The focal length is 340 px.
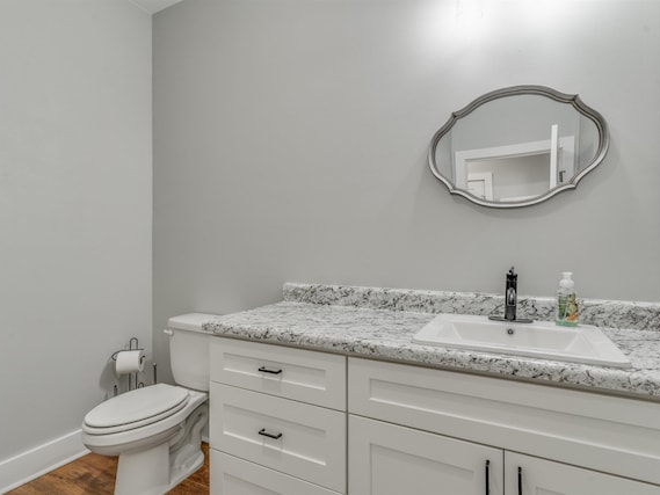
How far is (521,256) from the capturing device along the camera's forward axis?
4.38 feet

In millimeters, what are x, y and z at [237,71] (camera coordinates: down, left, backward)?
(-1041, 544, -2041)

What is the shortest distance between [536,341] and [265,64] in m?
1.90

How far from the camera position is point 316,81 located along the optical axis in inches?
69.8

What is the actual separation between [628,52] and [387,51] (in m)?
0.91

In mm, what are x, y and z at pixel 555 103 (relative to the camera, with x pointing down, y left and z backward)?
(-547, -857, -1270)

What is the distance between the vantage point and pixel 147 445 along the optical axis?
5.15 feet

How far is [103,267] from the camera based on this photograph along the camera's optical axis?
2.15 metres

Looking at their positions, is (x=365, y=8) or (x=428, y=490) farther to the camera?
(x=365, y=8)

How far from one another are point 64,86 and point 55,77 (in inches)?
2.1

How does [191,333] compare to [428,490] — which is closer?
[428,490]

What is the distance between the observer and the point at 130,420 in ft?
4.94

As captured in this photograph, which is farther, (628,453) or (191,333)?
(191,333)

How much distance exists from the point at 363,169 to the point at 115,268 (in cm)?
170

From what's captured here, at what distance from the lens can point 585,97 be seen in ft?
4.04

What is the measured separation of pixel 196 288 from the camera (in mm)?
2213

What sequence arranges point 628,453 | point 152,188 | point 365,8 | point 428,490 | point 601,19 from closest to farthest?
point 628,453, point 428,490, point 601,19, point 365,8, point 152,188

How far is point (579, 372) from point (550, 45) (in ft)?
3.95

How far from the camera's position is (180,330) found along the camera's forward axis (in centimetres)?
199

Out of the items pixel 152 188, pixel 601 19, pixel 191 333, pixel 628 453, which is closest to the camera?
pixel 628 453

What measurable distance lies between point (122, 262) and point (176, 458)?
1.22 meters

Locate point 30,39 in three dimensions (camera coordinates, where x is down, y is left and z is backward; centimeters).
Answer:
(-107, 154, -183)

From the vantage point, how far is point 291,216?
6.08 ft
